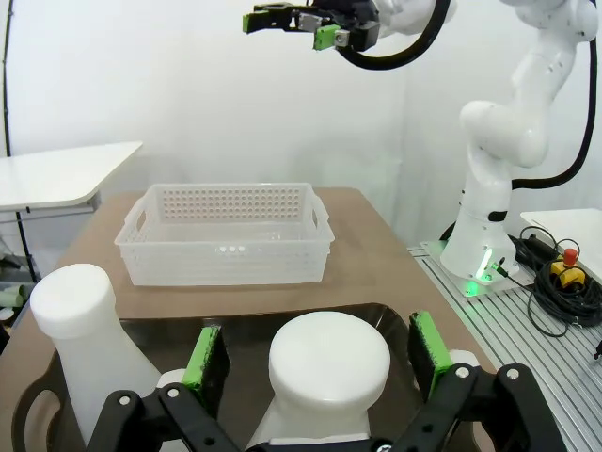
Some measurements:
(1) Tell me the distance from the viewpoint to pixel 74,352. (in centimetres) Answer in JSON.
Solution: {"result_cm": 14.0}
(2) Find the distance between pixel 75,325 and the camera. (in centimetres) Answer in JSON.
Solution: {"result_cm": 13.8}
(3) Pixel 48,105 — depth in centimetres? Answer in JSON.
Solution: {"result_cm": 111.8}
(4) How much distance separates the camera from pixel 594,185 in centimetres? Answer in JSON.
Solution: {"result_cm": 121.8}
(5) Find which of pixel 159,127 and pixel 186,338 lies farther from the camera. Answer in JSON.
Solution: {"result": "pixel 159,127"}
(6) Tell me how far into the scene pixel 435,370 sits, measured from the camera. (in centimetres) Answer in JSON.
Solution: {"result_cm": 10.3}
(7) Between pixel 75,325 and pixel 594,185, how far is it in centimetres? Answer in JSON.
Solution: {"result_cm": 190.2}
